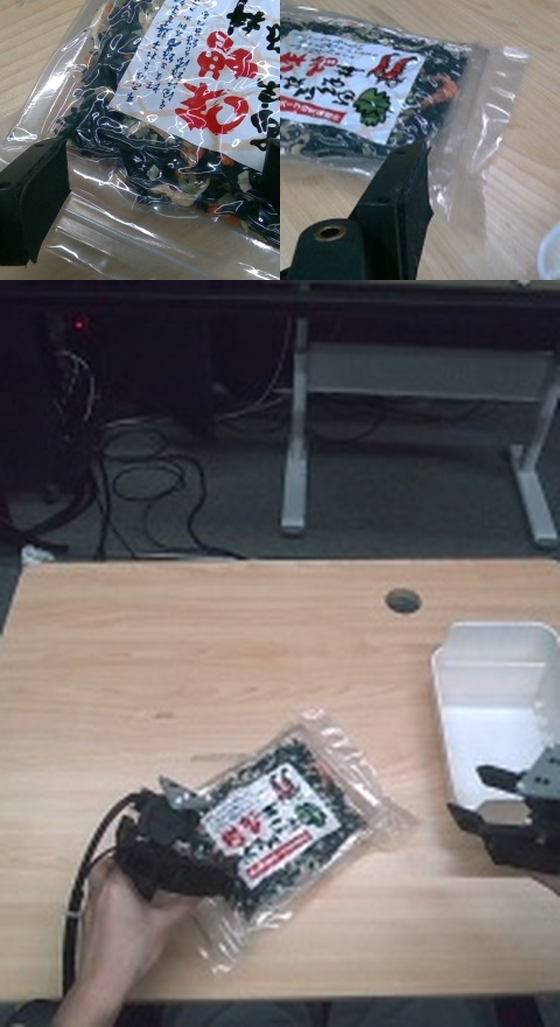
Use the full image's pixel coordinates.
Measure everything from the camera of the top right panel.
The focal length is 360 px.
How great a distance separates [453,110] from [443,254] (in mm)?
118

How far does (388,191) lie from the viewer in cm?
7.8

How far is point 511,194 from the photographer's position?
0.24 metres

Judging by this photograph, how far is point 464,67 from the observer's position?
31.8 cm

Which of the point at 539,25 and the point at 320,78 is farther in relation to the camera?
the point at 539,25

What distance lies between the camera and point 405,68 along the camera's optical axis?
292mm

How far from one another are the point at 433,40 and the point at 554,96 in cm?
11.8

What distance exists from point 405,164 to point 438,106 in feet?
0.63

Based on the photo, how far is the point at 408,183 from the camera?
8.2 centimetres

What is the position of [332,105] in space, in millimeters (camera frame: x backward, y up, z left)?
(-266, 24, 60)

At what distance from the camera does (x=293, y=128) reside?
0.26 metres

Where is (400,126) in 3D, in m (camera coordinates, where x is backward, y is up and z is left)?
(-0.261, 0.009, 0.013)

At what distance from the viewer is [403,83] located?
0.927ft

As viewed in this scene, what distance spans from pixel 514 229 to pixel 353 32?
8.32 inches

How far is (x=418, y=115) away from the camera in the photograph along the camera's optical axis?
10.64 inches

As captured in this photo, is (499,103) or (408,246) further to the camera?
(499,103)

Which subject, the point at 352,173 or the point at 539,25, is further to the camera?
the point at 539,25
